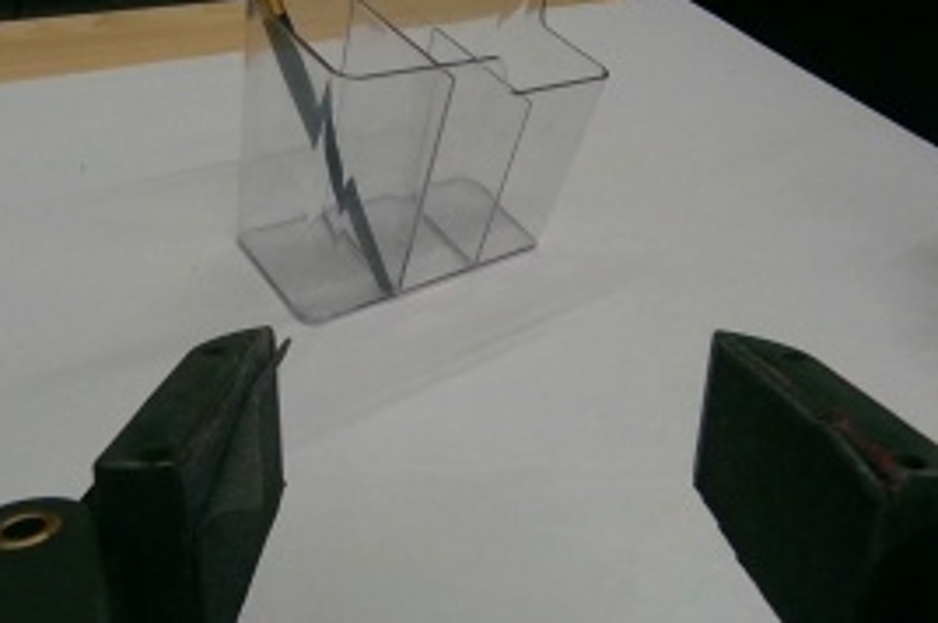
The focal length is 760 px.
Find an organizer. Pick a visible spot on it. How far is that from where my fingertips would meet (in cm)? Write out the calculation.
Where the fingertips would meet: pixel (481, 401), depth ≈ 11.4 cm
Organizer: pixel (418, 103), depth ≈ 23.6 cm
Forward = object depth - fingertip depth = 23.6 - 11.4 = 12.2 cm
Right of the fingertips ≈ -0.9 cm
Down from the fingertips ≈ -8.4 cm
Distance = √(forward² + right² + down²) = √(12.2² + (-0.9)² + (-8.4)²) = 14.8 cm
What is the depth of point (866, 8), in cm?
72.4
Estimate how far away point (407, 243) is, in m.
0.285
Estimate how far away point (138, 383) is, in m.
0.250
